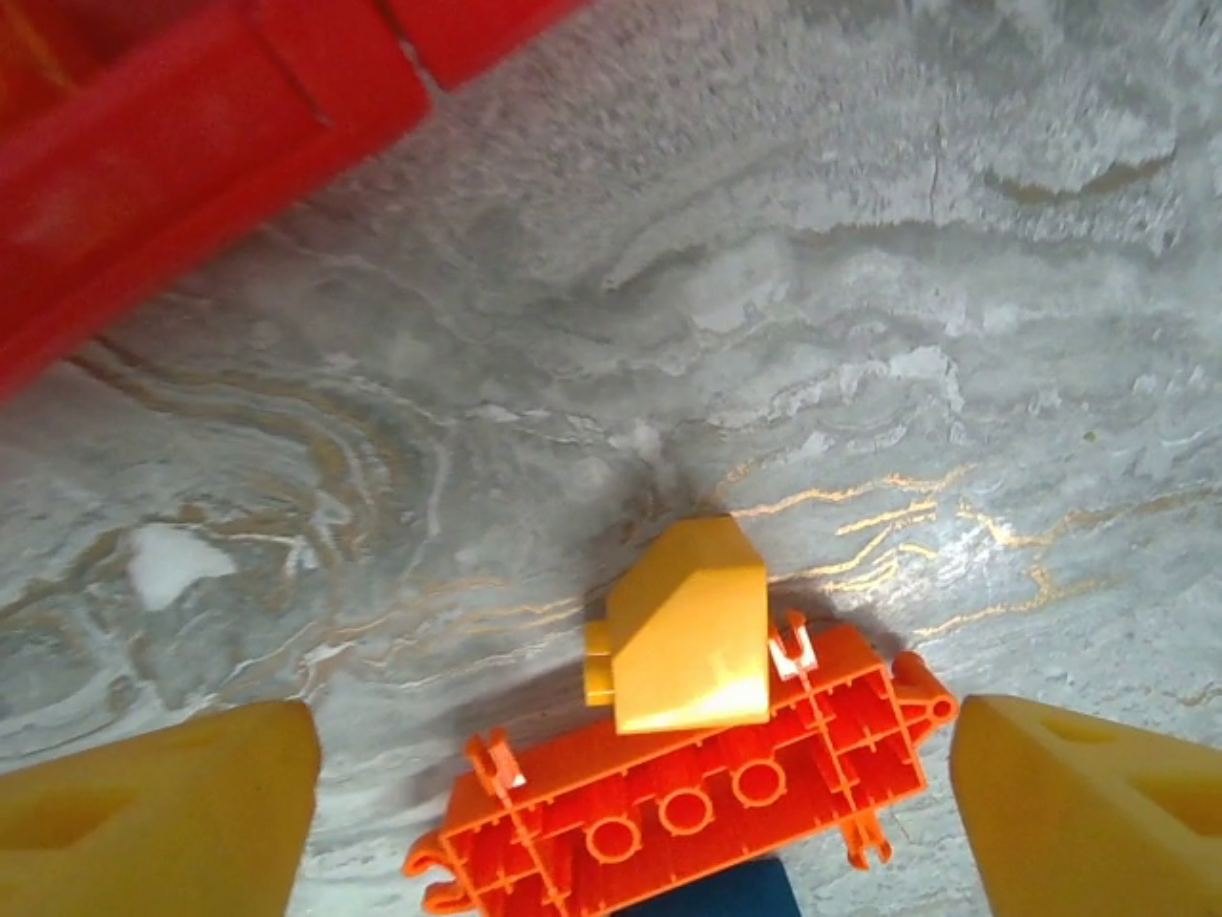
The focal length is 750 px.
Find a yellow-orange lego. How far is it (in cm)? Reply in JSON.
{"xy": [676, 654], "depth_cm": 13.5}
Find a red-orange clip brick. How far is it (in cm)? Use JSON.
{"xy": [579, 826], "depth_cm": 15.9}
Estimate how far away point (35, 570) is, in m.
0.158
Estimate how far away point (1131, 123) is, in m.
0.151
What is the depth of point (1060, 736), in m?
0.077
